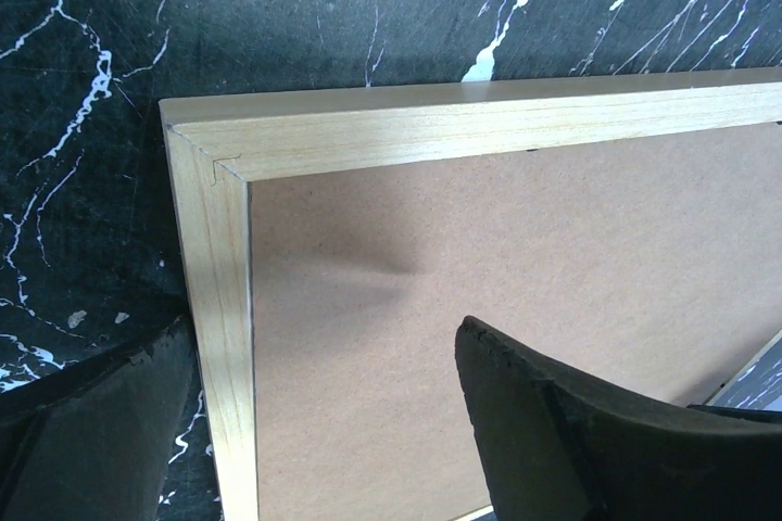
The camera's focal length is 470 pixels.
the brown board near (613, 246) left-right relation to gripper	right
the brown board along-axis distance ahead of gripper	5.1 centimetres
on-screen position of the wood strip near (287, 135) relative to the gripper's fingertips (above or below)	above
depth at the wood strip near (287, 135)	11.1 centimetres
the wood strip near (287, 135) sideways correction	0.8 centimetres left
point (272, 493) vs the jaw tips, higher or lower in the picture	lower
